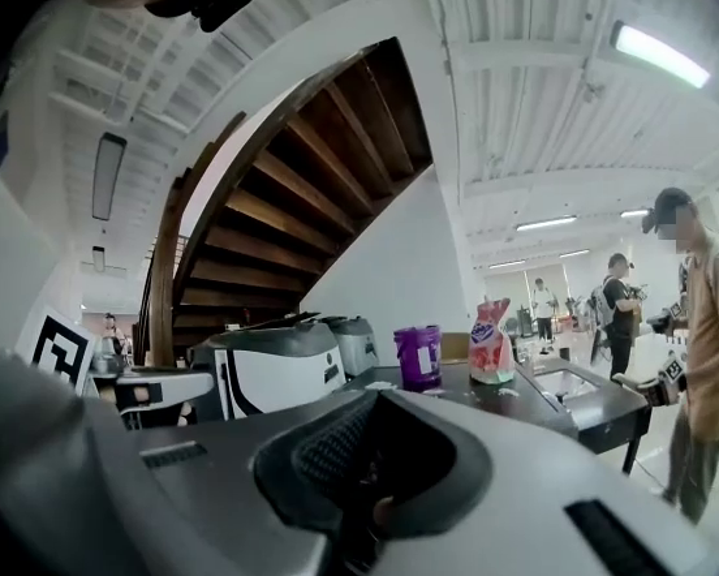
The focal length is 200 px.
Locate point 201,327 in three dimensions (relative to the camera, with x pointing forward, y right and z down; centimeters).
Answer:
(152.1, -143.1, 34.0)

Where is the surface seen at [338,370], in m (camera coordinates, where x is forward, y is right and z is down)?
(0.893, -0.107, 0.393)

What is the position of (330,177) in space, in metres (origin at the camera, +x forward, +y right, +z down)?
(1.311, -0.219, -0.784)

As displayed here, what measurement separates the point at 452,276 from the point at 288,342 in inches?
55.82

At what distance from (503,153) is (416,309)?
1903 millimetres

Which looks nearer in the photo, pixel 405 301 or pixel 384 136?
pixel 384 136

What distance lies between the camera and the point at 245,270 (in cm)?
151.6

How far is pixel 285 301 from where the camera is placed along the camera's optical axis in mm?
2163

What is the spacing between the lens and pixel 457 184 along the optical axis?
1792 millimetres

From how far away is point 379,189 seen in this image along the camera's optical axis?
1702 millimetres

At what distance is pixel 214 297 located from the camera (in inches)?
56.76

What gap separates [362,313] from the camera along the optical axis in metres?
1.858

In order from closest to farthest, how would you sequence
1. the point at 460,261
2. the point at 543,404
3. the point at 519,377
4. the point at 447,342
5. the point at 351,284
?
the point at 543,404 < the point at 519,377 < the point at 447,342 < the point at 460,261 < the point at 351,284

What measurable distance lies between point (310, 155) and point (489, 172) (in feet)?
6.673

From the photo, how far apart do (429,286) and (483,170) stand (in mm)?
1579

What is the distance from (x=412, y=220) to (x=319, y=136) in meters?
1.060

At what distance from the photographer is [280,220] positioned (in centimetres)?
134.6

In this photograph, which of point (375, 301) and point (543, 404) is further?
point (375, 301)

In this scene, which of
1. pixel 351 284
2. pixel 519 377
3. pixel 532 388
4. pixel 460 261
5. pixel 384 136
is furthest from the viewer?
pixel 351 284

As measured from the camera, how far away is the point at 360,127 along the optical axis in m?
1.129

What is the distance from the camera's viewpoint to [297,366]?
0.664 metres

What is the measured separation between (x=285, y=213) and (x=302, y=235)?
226mm
